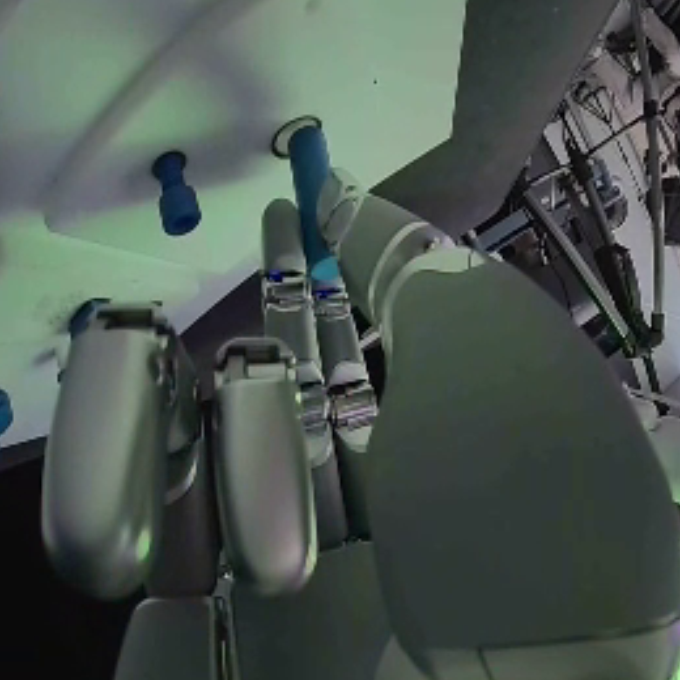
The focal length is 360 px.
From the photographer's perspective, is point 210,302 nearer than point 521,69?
No

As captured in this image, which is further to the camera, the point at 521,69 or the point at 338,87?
the point at 521,69

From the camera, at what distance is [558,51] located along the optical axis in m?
0.174

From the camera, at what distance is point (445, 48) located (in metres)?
0.136

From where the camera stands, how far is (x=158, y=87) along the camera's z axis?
84mm

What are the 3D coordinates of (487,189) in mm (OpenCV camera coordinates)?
(182, -153, 404)

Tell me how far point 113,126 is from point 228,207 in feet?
0.237

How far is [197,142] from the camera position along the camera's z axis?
0.111 metres

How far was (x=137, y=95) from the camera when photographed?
0.083 meters

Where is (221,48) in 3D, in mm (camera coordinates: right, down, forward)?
(-35, -63, 84)

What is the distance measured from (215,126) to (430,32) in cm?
9.0

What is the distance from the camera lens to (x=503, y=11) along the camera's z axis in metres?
0.127

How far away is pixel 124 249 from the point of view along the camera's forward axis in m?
0.136

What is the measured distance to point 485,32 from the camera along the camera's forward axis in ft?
0.448

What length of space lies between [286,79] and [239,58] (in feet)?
0.070

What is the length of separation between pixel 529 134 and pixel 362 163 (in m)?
0.218
